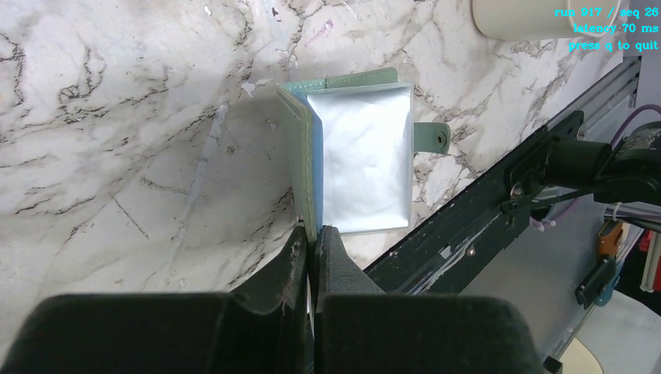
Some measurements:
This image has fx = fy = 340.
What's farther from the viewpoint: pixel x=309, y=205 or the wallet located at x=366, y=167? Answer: the wallet located at x=366, y=167
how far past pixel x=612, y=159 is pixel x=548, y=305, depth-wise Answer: 22.8 centimeters
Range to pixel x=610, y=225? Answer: 68.8 centimeters
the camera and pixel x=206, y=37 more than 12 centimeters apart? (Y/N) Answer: Y
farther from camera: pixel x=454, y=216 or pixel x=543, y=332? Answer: pixel x=543, y=332
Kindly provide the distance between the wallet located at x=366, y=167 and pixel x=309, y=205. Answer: 7.6 centimeters
